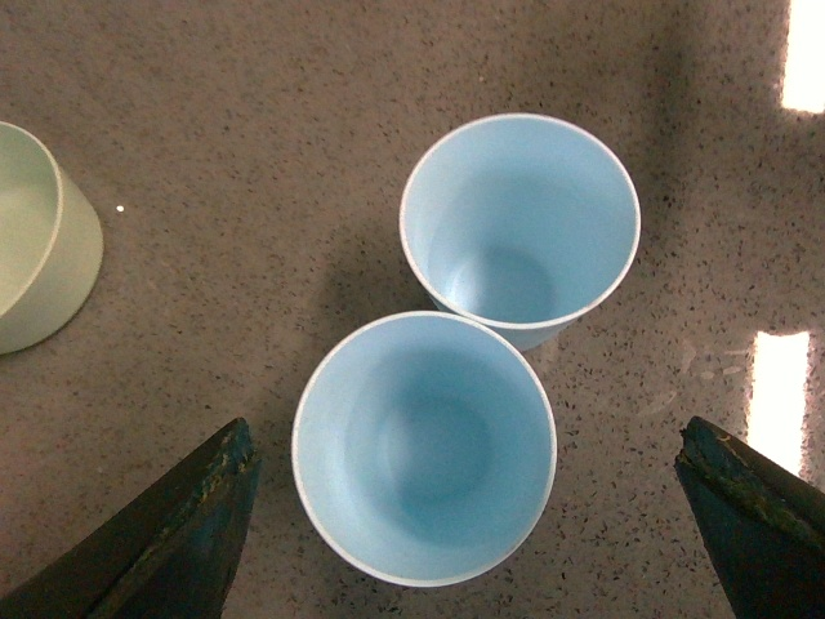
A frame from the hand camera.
i wonder if the blue cups is wider than 20 cm no
What is the depth value of the blue cups? 22.5 cm or so.
What distance is the table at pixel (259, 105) from the camera at? Roughly 28.8 cm from the viewpoint.
